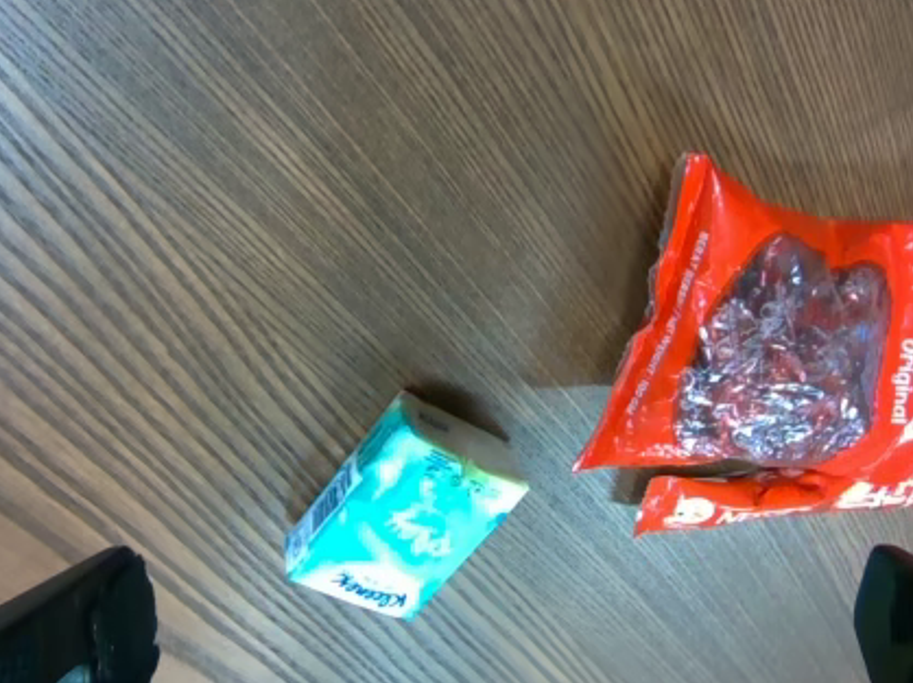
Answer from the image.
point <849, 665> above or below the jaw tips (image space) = below
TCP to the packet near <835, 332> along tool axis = 13.2 cm
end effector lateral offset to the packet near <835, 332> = 10.6 cm right
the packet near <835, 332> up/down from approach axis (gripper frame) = 2.8 cm down
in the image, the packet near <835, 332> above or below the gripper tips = above
